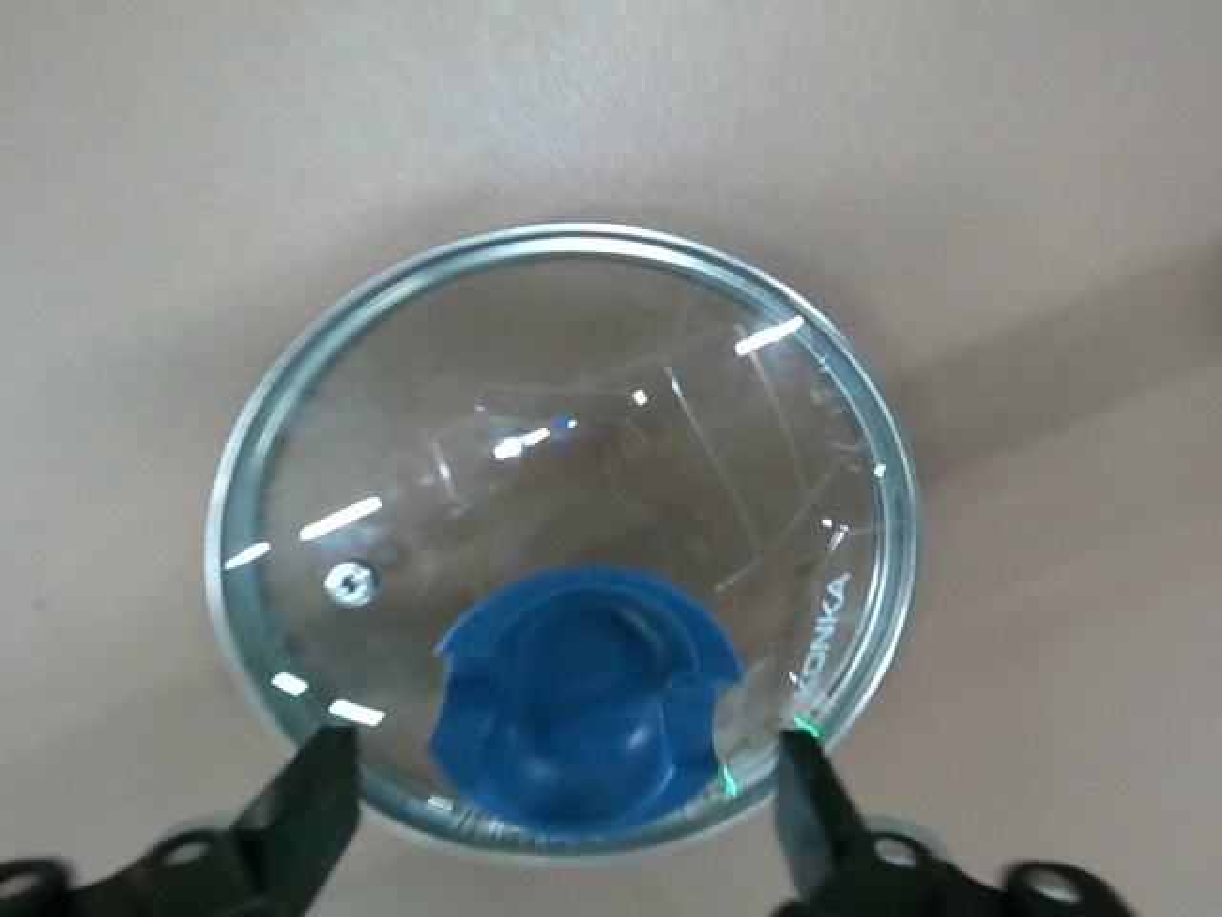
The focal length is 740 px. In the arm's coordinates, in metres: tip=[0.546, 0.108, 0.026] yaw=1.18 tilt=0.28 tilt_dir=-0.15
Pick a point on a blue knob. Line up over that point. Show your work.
Blue knob: at (573, 688)
Where the gripper would land: (570, 746)
Offset right in the picture ≈ 0.002 m
Offset up in the picture ≈ 0.033 m
Picture right, in the arm's axes = (cos(yaw), sin(yaw)) = (cos(1.18), sin(1.18)) = (0.381, 0.925)
Picture up, in the arm's axes = (-sin(yaw), cos(yaw)) = (-0.925, 0.381)
Move = offset right · picture right + offset up · picture up = 0.002 · (0.381, 0.925) + 0.033 · (-0.925, 0.381) = (-0.030, 0.014) m
Target = tip + move = (0.546, 0.108) + (-0.030, 0.014) = (0.516, 0.122) m
Length of the move = √((-0.030)² + 0.014²) = 0.033 m
Lined up before moving (within 0.02 m)? 0.033 ≥ 0.02, so no
